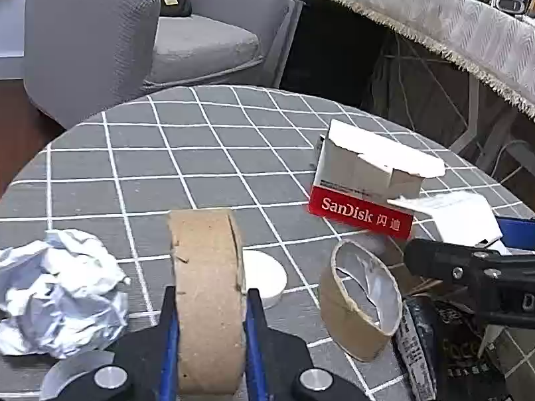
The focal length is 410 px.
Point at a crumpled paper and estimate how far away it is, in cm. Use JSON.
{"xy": [56, 292], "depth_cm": 12.2}
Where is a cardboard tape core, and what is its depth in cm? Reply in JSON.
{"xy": [206, 295], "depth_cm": 9.8}
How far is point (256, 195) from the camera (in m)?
0.26
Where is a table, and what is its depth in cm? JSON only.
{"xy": [149, 156], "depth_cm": 26.6}
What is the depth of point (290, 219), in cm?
24.5
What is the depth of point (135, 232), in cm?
20.9
